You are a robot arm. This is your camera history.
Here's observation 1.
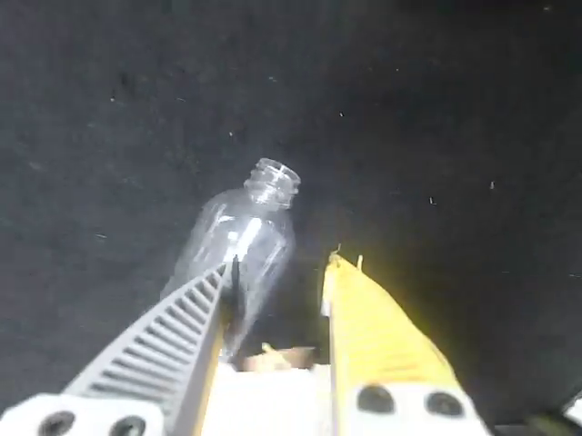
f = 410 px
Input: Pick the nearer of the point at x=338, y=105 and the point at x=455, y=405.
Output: the point at x=455, y=405
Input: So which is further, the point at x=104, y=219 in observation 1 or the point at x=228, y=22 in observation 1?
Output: the point at x=104, y=219 in observation 1
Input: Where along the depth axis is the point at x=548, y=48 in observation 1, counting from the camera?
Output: 17.4 cm
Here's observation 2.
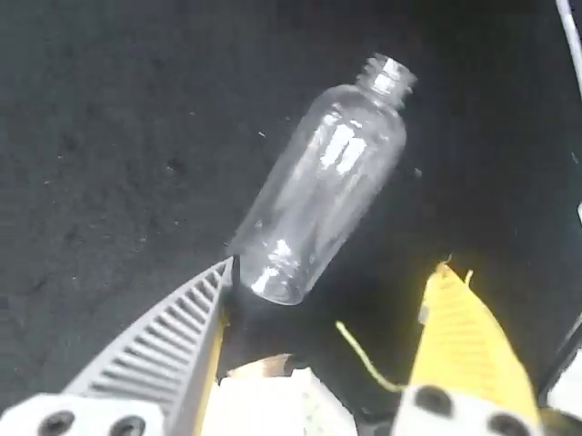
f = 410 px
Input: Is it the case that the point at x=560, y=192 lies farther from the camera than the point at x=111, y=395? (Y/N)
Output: Y
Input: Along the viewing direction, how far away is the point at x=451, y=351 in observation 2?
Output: 9.5 cm
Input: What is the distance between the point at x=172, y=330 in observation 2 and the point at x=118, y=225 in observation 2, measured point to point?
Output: 13.3 cm
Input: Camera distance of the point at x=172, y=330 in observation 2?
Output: 10.0 cm
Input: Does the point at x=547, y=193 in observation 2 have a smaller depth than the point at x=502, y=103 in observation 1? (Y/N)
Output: N
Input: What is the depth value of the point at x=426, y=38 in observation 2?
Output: 19.1 cm
